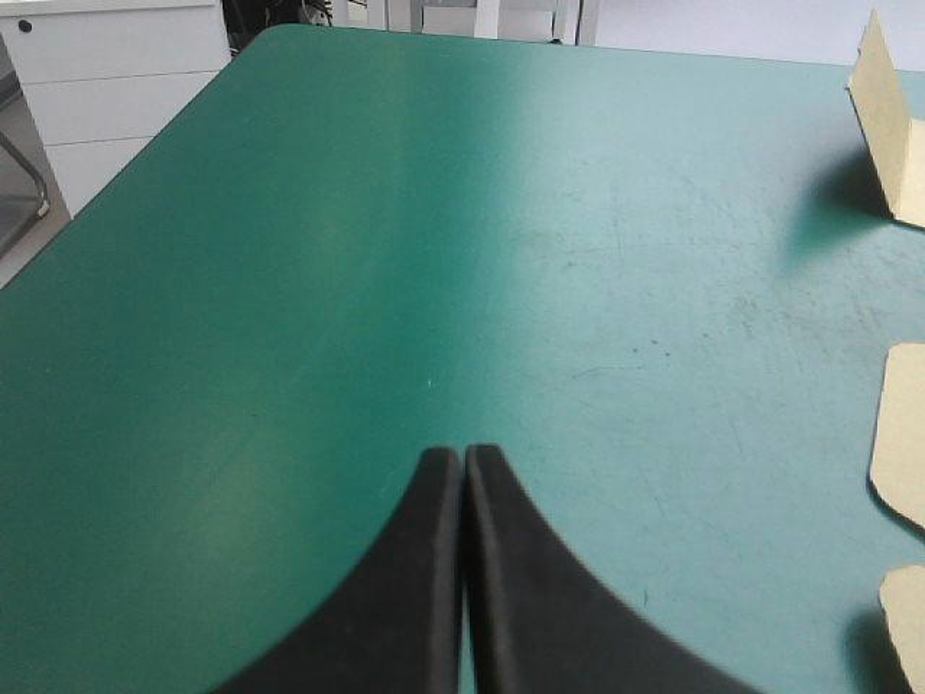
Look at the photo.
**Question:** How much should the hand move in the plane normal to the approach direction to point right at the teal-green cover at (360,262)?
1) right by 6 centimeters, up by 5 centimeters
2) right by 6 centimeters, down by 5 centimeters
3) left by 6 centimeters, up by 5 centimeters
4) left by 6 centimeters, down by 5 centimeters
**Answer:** 4

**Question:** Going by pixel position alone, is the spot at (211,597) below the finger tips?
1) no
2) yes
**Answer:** 2

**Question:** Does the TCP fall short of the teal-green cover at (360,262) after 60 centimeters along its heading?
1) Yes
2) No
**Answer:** 2

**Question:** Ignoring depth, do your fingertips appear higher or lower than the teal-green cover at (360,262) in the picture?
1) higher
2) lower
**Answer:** 2

